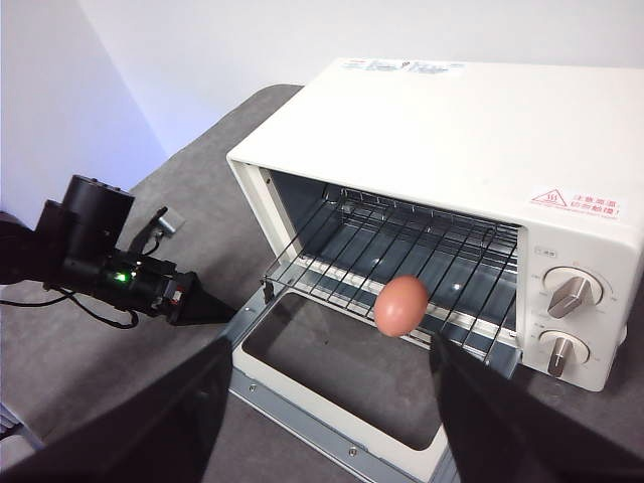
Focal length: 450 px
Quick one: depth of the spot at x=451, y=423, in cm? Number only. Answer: 10.5
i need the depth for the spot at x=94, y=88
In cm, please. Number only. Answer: 139.6
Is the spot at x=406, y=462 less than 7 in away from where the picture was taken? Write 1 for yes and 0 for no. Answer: 0
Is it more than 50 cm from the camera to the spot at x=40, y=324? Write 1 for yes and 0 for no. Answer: 1
